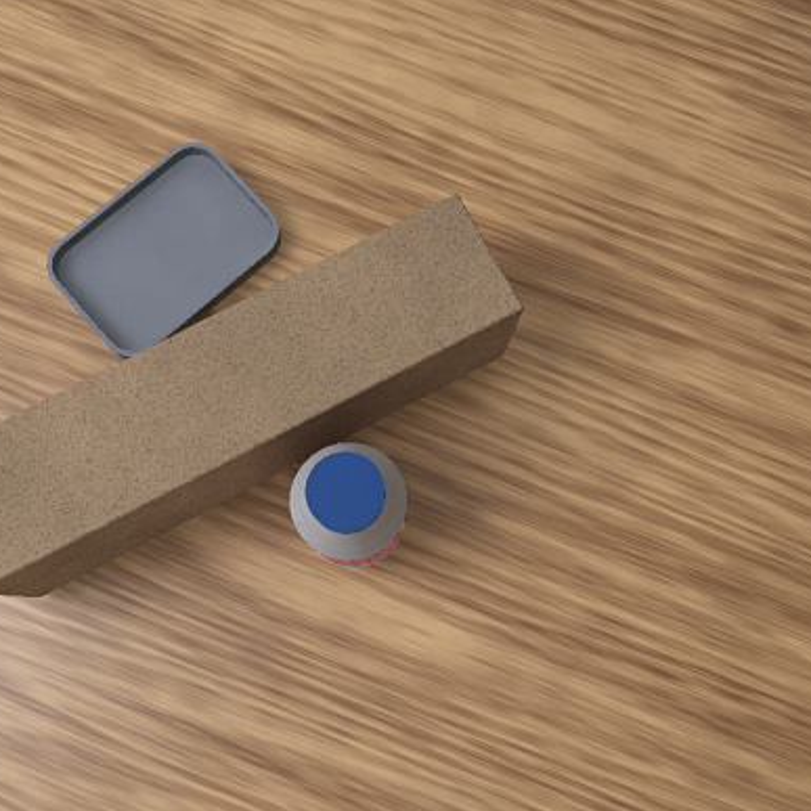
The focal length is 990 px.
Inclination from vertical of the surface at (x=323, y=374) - 90 degrees
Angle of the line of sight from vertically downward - 12 degrees
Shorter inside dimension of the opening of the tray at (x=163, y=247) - 7 centimeters
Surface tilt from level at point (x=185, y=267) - 0 degrees
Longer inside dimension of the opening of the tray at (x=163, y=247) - 10 centimeters
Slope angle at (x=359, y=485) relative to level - 0 degrees
